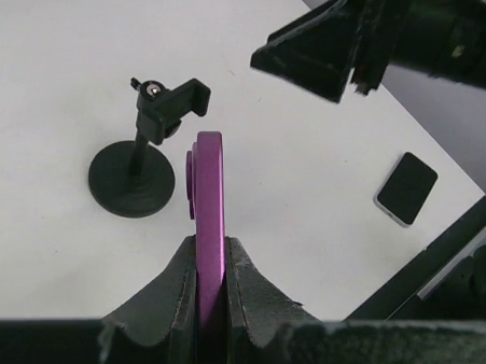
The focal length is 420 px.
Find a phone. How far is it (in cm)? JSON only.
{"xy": [407, 186], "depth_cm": 69.9}
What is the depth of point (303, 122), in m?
0.712
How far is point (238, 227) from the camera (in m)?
0.573
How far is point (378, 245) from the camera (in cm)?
63.0
